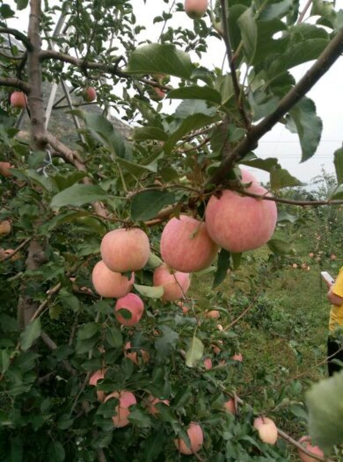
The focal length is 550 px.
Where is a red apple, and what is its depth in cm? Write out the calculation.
Position in the image: (241, 218)
Edges: (212, 239), (269, 200)
Apparent size = sqrt((269 - 212)**2 + (239 - 200)**2) = 69 px
Actual size ~ 9.5 cm
Distance = focal length * actual size / apparent size = 550 * 9.5 / 69 = 75.7 cm
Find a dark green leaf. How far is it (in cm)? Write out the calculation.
Position in the image: (160, 61)
Edges: (129, 58), (191, 63)
Apparent size = sqrt((191 - 129)**2 + (63 - 58)**2) = 62 px
Actual size ~ 7.3 cm
Distance = focal length * actual size / apparent size = 550 * 7.3 / 62 = 64.8 cm
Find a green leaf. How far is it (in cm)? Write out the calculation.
Position in the image: (306, 126)
Edges: (302, 98), (310, 157)
Apparent size = sqrt((310 - 302)**2 + (157 - 98)**2) = 60 px
Actual size ~ 7.0 cm
Distance = focal length * actual size / apparent size = 550 * 7.0 / 60 = 64.2 cm
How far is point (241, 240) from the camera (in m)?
0.756
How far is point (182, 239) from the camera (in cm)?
81.2
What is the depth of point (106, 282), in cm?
101.1
